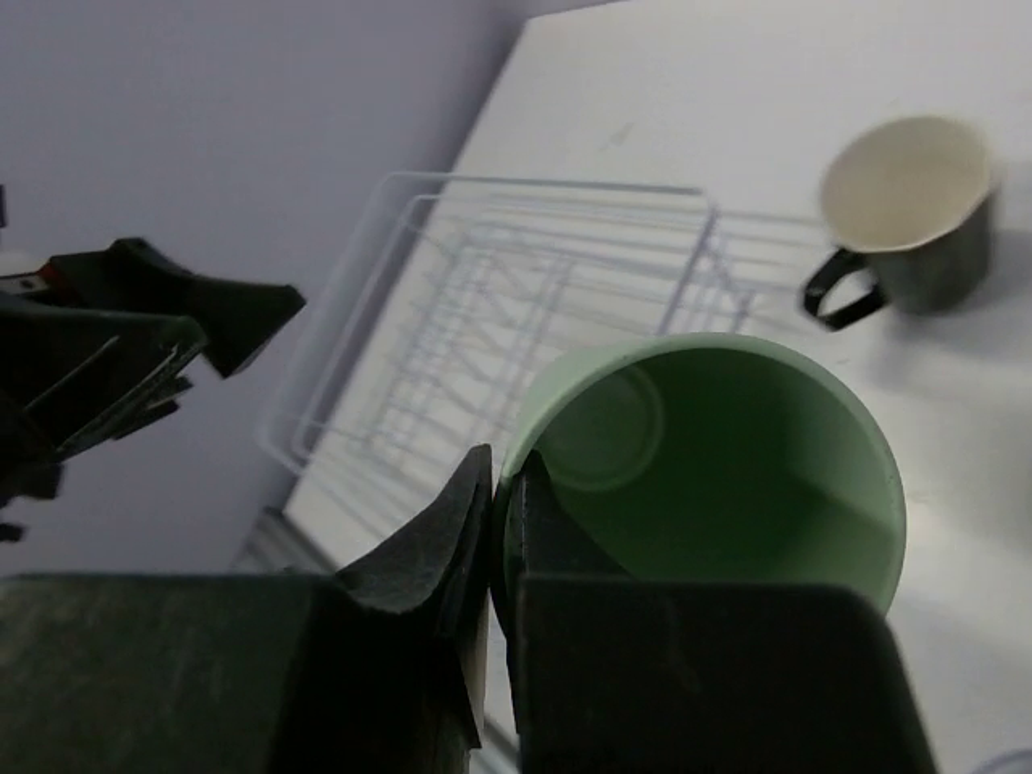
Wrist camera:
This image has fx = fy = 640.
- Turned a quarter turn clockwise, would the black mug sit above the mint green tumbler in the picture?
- no
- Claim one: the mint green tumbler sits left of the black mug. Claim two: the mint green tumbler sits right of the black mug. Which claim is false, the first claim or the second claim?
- the second claim
